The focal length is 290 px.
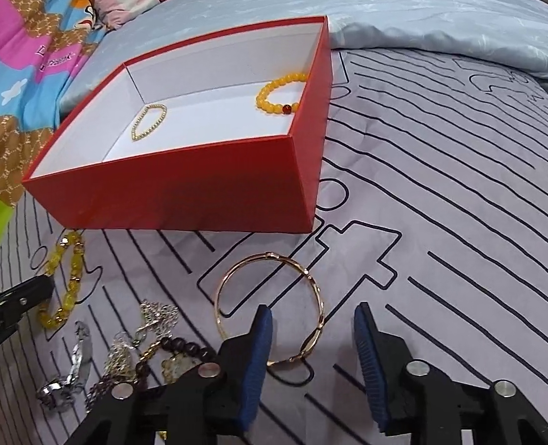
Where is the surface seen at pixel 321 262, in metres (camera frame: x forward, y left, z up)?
(0.149, -0.024, -0.020)

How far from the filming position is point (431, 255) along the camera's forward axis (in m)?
0.135

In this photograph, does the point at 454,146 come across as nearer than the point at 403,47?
Yes

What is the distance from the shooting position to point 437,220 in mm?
145

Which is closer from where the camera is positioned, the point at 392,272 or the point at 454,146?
the point at 392,272

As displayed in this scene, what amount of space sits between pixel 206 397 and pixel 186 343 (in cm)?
7.7

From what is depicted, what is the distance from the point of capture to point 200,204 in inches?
6.03

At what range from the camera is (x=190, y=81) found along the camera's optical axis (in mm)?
284

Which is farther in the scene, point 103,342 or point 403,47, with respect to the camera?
point 403,47

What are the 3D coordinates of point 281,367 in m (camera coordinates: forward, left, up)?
(0.124, -0.002, -0.066)

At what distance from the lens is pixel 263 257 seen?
15.9 centimetres

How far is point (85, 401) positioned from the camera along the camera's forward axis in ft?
0.434

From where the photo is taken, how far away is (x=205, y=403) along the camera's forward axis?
0.066 metres

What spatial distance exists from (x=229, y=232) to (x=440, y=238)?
0.391 feet

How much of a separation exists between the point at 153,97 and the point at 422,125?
0.287 m

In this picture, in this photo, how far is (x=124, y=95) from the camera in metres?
0.282

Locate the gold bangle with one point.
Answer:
(235, 283)

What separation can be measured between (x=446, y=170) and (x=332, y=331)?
0.123 metres
